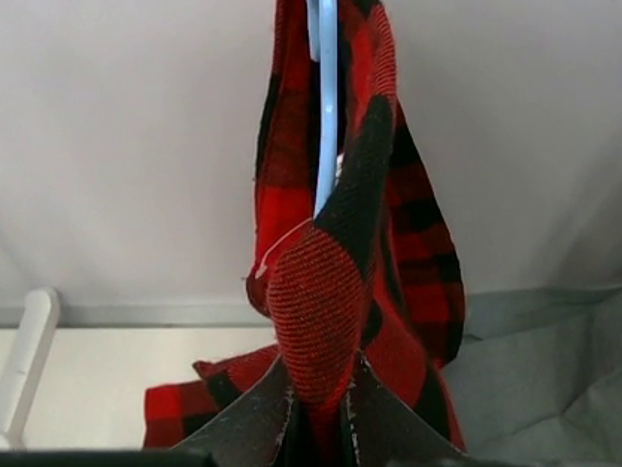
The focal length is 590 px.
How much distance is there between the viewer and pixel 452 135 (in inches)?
17.28

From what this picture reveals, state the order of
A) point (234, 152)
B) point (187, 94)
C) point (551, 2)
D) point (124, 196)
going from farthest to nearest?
point (124, 196)
point (234, 152)
point (187, 94)
point (551, 2)

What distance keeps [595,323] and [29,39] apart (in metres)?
0.489

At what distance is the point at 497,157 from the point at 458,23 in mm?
124

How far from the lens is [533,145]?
1.451 ft

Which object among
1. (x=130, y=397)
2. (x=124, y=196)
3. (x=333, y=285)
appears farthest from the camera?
(x=130, y=397)

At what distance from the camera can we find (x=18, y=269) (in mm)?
613

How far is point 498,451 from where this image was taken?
48.8cm

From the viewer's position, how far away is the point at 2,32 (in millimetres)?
395

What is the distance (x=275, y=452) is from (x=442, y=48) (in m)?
0.355

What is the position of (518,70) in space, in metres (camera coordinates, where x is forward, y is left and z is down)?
(0.392, -0.140, -0.109)

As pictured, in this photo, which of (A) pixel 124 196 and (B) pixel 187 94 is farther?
(A) pixel 124 196

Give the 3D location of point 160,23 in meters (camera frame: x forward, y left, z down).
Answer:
(0.382, 0.096, -0.134)

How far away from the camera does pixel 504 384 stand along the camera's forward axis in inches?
20.65

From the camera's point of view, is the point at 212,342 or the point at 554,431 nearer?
the point at 554,431

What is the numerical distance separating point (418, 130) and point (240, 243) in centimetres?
20.8

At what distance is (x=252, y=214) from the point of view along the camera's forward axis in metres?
0.523

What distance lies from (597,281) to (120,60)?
0.481 m

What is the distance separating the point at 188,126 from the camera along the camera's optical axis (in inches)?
17.65

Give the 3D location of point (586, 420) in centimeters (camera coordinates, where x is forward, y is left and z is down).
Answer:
(47.6, -23.4, 15.8)

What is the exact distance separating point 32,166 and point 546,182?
0.423m

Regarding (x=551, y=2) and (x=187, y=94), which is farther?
(x=187, y=94)

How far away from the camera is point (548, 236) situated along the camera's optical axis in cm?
52.5
